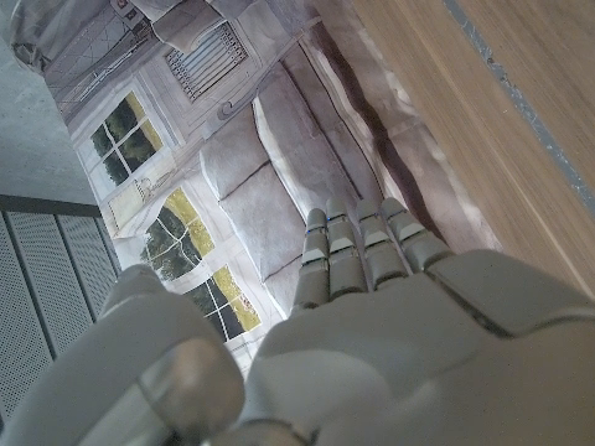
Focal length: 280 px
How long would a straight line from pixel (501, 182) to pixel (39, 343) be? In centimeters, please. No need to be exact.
The distance is about 163 centimeters.
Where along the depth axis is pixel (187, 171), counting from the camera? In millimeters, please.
Around 658 millimeters.
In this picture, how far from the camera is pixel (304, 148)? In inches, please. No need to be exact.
Its depth is about 22 inches.
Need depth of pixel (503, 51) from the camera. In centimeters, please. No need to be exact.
26 centimeters.
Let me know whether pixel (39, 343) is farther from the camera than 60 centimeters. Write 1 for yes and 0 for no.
1
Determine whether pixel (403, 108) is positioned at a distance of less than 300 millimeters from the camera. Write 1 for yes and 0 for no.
0
